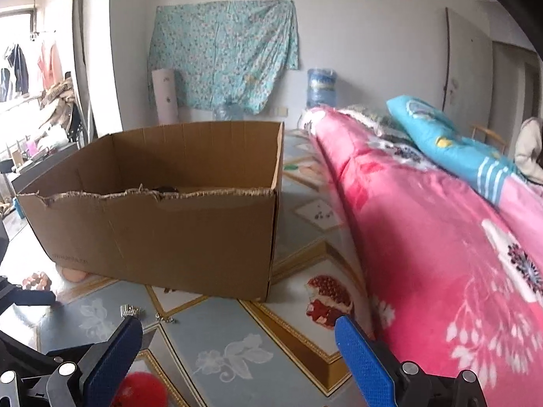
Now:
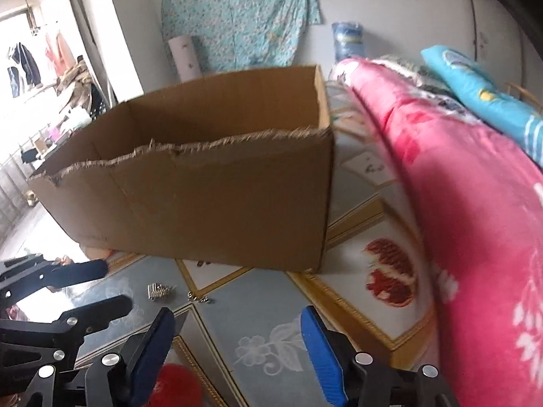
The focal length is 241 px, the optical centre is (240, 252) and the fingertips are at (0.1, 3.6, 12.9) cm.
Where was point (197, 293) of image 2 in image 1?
[164, 315]
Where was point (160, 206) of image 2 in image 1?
[140, 238]
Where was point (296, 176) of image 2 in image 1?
[248, 224]
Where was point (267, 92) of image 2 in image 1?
[235, 144]
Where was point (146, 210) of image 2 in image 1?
[126, 241]
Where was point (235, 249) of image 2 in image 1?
[197, 280]
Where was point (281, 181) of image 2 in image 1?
[237, 227]
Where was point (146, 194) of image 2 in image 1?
[129, 228]
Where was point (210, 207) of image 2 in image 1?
[180, 243]
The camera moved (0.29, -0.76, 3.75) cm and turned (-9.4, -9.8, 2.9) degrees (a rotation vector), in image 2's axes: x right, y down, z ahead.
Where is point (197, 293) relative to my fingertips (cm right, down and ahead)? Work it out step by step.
Same point in image 1: (164, 315)
Lens distortion: too large to triangulate
Depth ≈ 18.4 cm
Right of the camera = (x − centre x) × depth ÷ focal length = (197 − 240) × 18.4 ÷ 241 = -3.3 cm
Down from the camera = (y − centre y) × depth ÷ focal length = (293 − 252) × 18.4 ÷ 241 = 3.1 cm
Offset = (right, down, depth) − fingertips = (-3.3, 3.1, 18.4) − (0.1, 3.6, 12.9) = (-3.4, -0.5, 5.5) cm
Between the fingers? no
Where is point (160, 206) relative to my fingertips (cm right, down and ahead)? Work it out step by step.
Same point in image 1: (140, 238)
Lens distortion: too large to triangulate
Depth ≈ 15.2 cm
Right of the camera ≈ -5.3 cm
Down from the camera ≈ -3.1 cm
Offset = (right, down, depth) − fingertips = (-5.3, -3.1, 15.2) − (0.1, 3.6, 12.9) = (-5.4, -6.7, 2.3) cm
Between the fingers? no
